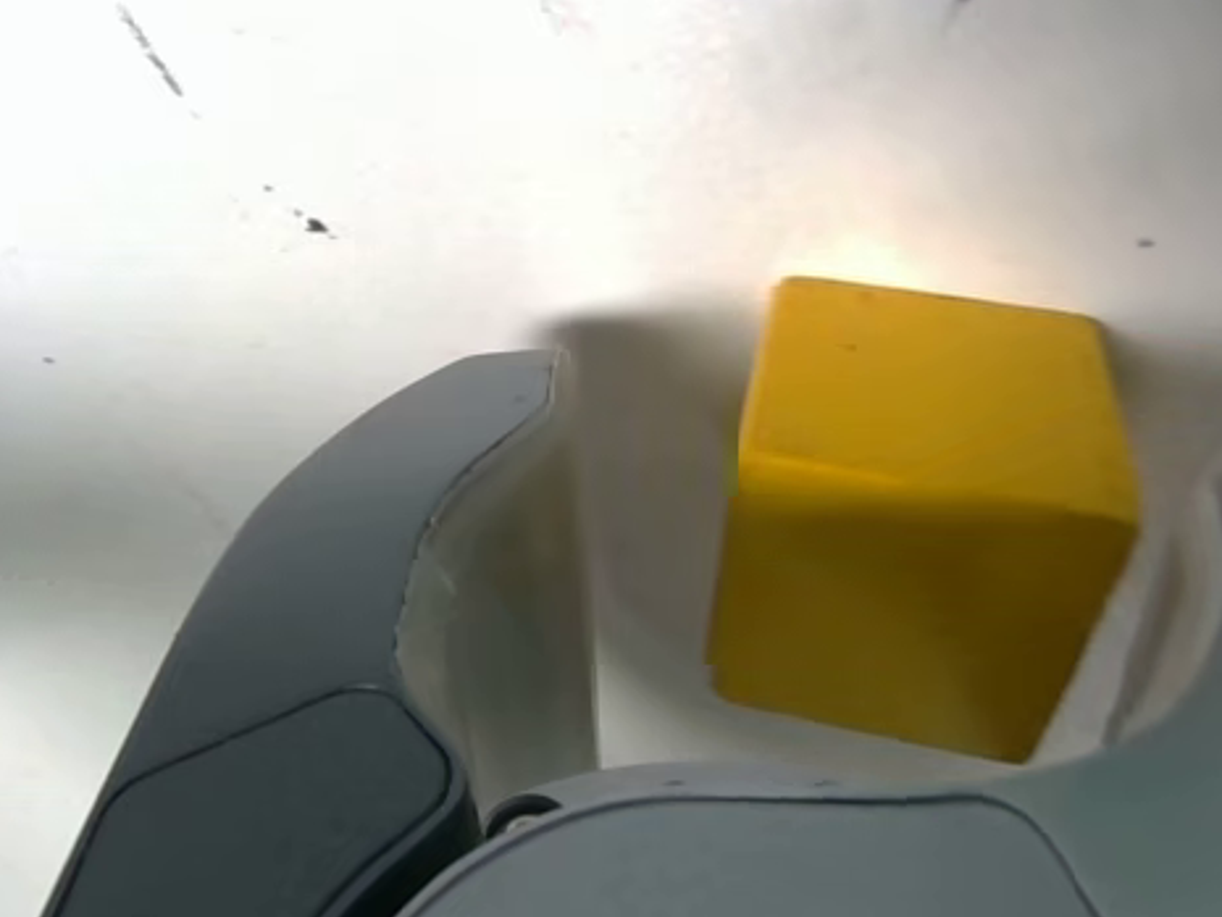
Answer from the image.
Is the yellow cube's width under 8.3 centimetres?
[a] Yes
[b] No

[a] Yes

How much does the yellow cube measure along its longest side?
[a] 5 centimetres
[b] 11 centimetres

[a] 5 centimetres

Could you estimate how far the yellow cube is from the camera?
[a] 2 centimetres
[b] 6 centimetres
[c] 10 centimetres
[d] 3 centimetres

[c] 10 centimetres

